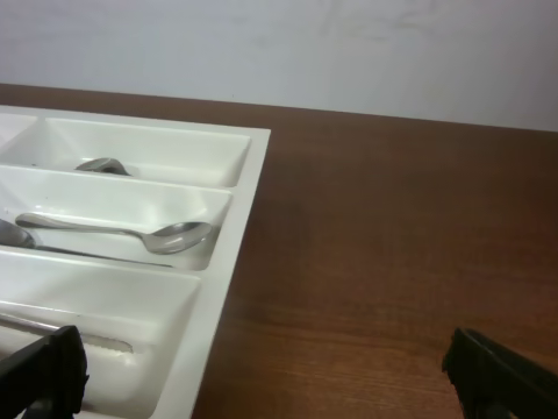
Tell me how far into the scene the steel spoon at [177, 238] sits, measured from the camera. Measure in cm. 33.8
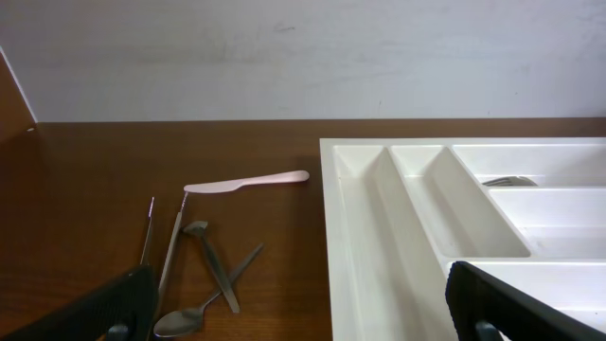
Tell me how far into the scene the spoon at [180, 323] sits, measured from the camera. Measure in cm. 25.9
